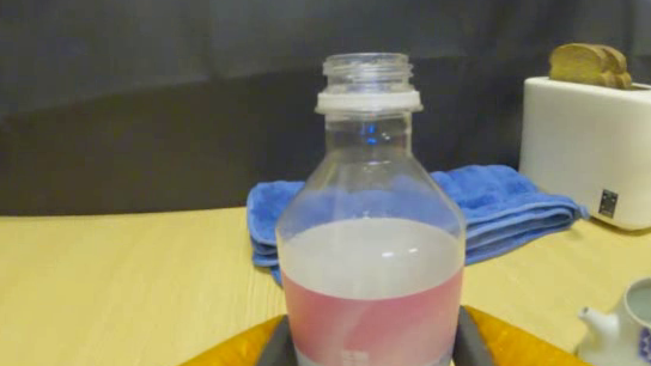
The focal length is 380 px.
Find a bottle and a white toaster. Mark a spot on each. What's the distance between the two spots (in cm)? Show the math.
Bottle: at (370, 224), depth ≈ 9.9 cm
White toaster: at (609, 138), depth ≈ 34.5 cm
Gap across the image ≈ 26.2 cm
Depth gap = 34.5 − 9.9 = 24.6 cm
Distance = √(gap across the image² + depth gap²) = √(26.2² + 24.6²) = 35.9 cm
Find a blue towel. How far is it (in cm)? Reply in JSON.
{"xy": [513, 212], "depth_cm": 36.9}
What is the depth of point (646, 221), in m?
0.334
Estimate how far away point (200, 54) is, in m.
0.408
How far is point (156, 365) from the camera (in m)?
0.204
